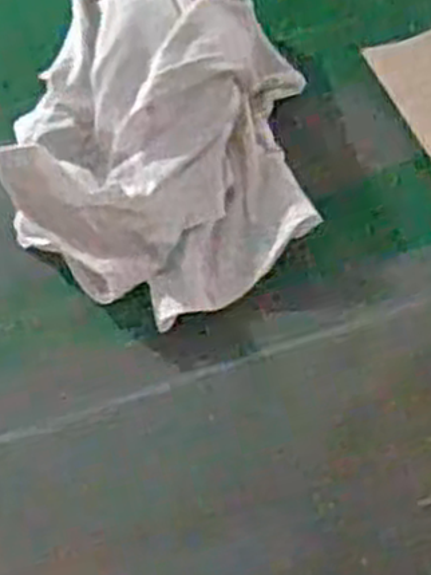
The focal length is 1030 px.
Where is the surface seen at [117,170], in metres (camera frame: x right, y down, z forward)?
(-0.065, -0.078, 0.698)

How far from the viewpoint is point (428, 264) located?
69.2cm

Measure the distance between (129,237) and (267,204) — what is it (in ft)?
0.319

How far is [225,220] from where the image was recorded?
0.711 meters

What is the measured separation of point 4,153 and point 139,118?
9.4 cm

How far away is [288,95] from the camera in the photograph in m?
0.782

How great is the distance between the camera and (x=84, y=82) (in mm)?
718

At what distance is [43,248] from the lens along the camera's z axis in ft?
2.347

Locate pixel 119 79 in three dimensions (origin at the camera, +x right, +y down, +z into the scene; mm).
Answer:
(-65, -142, 711)

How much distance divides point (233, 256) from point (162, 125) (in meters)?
0.103

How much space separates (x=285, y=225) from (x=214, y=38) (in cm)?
14.9

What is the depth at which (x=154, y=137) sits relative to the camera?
2.313 feet

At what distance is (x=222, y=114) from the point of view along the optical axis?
0.725m

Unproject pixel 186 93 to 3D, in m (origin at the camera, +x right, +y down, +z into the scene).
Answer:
(-0.019, -0.135, 0.717)

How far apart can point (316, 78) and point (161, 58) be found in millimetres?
139

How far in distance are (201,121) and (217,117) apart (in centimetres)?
1.3

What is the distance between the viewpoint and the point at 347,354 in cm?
68.5

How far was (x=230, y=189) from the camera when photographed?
723mm
